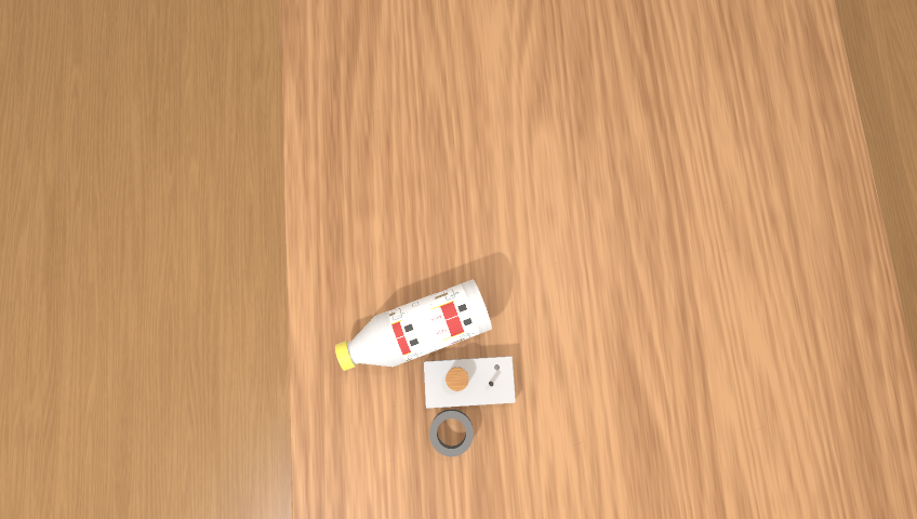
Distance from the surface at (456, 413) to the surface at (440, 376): 4 cm
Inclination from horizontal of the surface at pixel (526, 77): 0°
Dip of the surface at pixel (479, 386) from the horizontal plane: 0°
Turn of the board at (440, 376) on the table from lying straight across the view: 3°
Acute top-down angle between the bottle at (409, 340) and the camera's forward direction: 70°
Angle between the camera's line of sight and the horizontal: 80°
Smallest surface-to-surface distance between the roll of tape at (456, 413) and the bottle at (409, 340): 7 cm
